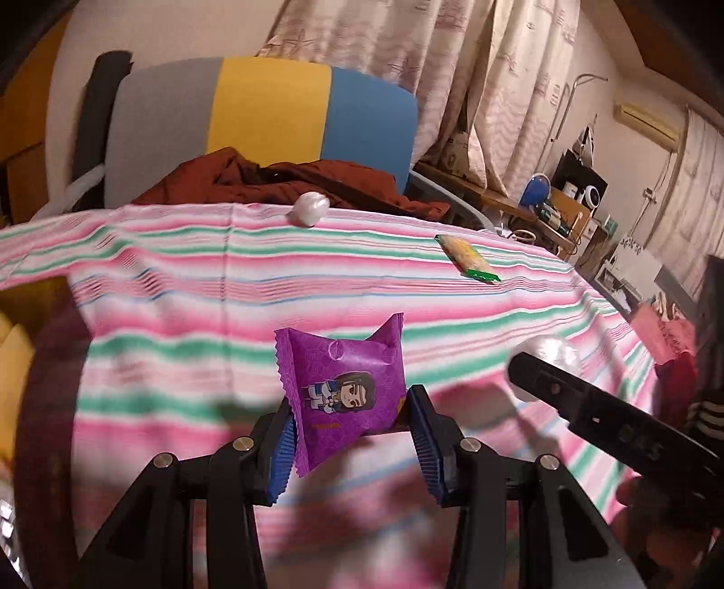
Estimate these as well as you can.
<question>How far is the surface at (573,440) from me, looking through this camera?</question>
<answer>6.7 inches</answer>
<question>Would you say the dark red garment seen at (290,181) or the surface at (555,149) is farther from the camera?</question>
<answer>The surface at (555,149)</answer>
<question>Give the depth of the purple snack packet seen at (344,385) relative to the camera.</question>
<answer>3.8 inches</answer>
